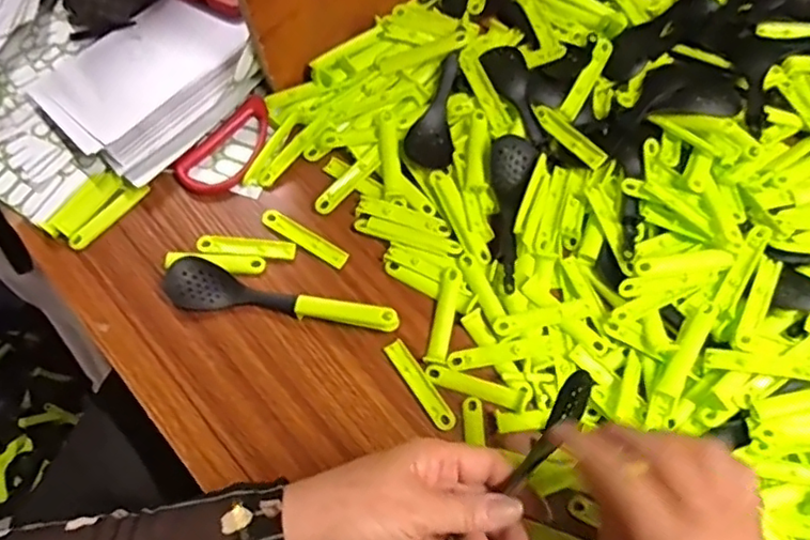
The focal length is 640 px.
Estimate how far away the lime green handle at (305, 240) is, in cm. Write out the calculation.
Opposite edges: (262, 214), (346, 263)
Physical size across the line of sight ≈ 7.7 cm
Size in the image = √((346 − 262)² + (263 − 214)²) = 97 px
Depth = focal length × physical size ÷ size in the image = 640 × 7.7 ÷ 97 = 50.8 cm
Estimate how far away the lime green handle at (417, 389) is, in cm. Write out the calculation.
Opposite edges: (389, 343), (452, 430)
Physical size across the line of sight ≈ 7.7 cm
Size in the image = √((452 − 389)² + (430 − 343)²) = 107 px
Depth = focal length × physical size ÷ size in the image = 640 × 7.7 ÷ 107 = 46.1 cm
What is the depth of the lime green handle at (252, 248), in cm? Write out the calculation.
Opposite edges: (195, 243), (296, 252)
Physical size across the line of sight ≈ 8.0 cm
Size in the image = √((296 − 195)² + (252 − 243)²) = 101 px
Depth = focal length × physical size ÷ size in the image = 640 × 8.0 ÷ 101 = 50.7 cm
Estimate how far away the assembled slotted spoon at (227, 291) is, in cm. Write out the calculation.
Opposite edges: (162, 280), (396, 314)
Physical size across the line of sight ≈ 17.7 cm
Size in the image = √((396 − 162)² + (314 − 280)²) = 236 px
Depth = focal length × physical size ÷ size in the image = 640 × 17.7 ÷ 236 = 48.0 cm
